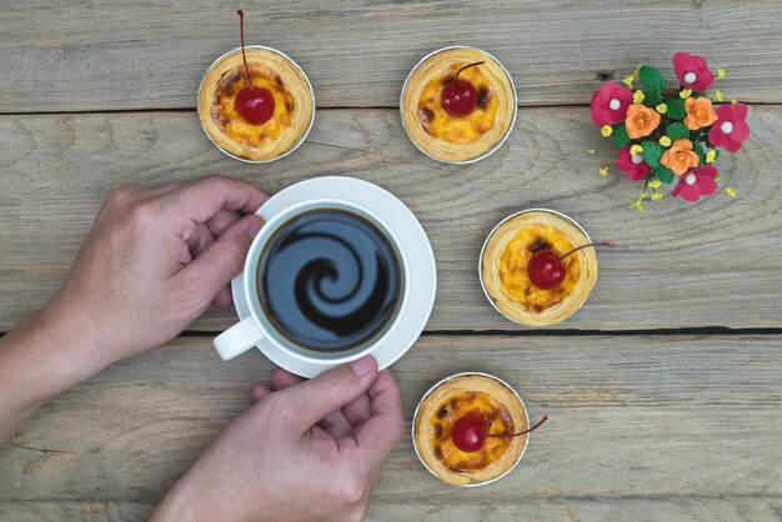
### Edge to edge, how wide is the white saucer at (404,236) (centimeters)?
13.5 cm

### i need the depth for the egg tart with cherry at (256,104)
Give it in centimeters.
71.3 cm

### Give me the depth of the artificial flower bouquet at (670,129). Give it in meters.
0.699 m

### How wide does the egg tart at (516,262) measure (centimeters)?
7.9 cm

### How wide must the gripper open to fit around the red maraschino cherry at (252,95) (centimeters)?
2.1 cm

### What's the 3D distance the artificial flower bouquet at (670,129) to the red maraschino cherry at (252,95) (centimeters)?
27.3 cm

